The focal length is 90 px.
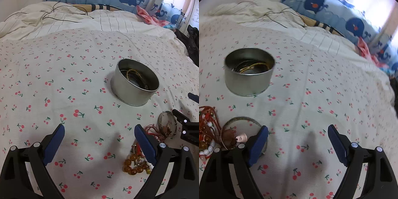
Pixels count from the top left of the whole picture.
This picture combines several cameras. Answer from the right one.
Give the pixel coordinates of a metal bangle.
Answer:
[242,120]

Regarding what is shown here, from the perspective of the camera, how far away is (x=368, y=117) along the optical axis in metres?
0.213

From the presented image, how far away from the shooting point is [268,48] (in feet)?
0.884

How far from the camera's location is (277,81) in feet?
0.634

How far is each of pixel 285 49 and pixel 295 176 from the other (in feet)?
1.131

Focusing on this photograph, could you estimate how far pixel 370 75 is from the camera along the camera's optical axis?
0.477 m

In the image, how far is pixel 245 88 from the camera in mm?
135

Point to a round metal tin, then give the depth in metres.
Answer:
(248, 72), 0.172 metres

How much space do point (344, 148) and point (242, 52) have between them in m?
0.233

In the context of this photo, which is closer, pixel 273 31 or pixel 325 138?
pixel 325 138

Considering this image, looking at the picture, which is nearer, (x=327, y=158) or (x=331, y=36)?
(x=327, y=158)

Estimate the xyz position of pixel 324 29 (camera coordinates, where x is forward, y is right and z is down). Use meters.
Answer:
(0.667, 0.240, -0.644)

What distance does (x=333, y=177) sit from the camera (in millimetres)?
101

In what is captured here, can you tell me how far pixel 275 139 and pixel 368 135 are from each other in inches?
8.53

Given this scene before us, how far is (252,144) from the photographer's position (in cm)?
7.1

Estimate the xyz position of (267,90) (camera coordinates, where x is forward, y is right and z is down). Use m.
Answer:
(0.170, -0.058, -0.017)

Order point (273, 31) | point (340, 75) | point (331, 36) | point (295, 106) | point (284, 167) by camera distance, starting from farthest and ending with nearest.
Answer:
point (331, 36), point (273, 31), point (340, 75), point (295, 106), point (284, 167)

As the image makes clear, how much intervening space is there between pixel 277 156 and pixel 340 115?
0.467 feet

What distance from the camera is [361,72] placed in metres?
0.416
